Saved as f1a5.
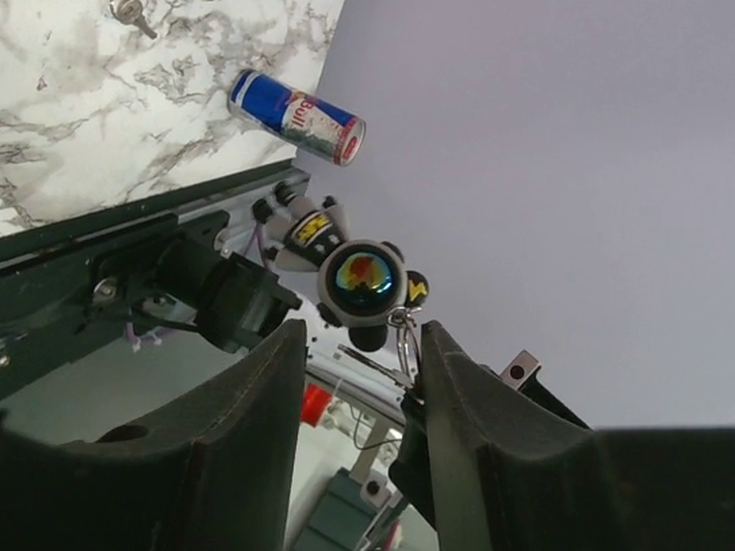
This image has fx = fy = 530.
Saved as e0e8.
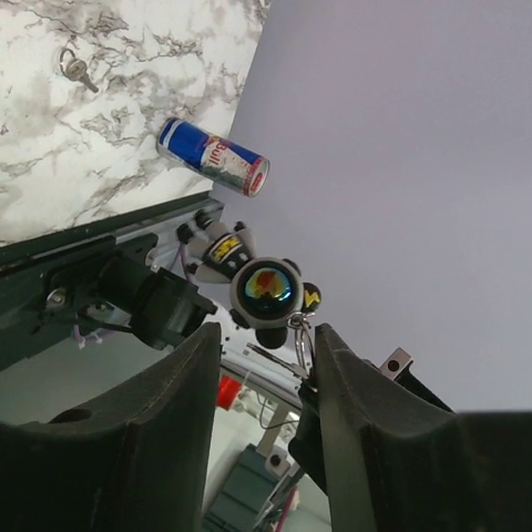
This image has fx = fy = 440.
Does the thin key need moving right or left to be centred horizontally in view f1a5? Right
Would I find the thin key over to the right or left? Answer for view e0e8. Left
